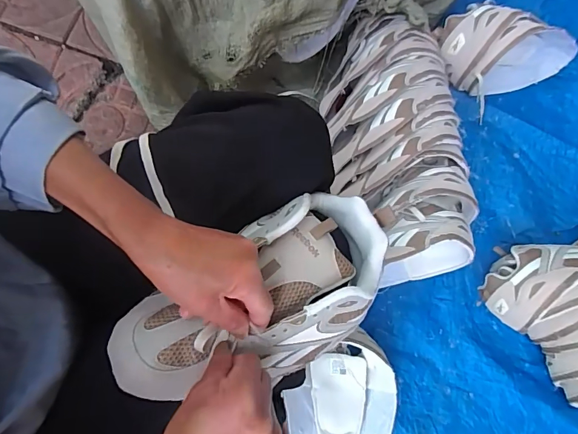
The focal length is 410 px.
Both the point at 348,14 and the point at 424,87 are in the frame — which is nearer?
the point at 424,87

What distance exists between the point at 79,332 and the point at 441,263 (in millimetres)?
569

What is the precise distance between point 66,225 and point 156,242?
24.1 cm

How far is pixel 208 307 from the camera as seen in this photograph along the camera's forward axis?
281 mm

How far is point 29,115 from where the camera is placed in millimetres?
263

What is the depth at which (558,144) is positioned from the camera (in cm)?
79.2

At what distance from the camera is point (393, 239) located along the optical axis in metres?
0.632

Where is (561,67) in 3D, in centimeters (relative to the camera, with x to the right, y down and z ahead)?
(54.7, -29.9, 82.0)

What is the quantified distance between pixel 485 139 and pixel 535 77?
0.589ft

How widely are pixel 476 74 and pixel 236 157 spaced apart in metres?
0.559

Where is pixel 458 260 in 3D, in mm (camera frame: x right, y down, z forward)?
(292, 75, 705)

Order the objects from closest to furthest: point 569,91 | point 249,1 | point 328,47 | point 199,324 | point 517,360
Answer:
1. point 199,324
2. point 249,1
3. point 517,360
4. point 328,47
5. point 569,91

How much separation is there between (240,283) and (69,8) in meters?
0.822

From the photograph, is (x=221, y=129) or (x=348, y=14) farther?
(x=348, y=14)

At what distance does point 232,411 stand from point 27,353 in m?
0.185

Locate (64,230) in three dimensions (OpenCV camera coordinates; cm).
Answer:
(-24.6, 1.4, 44.8)

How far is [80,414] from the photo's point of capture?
0.367 m

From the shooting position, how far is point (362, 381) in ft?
2.076

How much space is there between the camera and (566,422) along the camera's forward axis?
25.42 inches

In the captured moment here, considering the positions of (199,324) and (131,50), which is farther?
(131,50)

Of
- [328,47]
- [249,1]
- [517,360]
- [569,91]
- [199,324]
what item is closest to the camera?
[199,324]

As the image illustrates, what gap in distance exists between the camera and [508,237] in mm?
741

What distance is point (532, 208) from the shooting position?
2.479ft
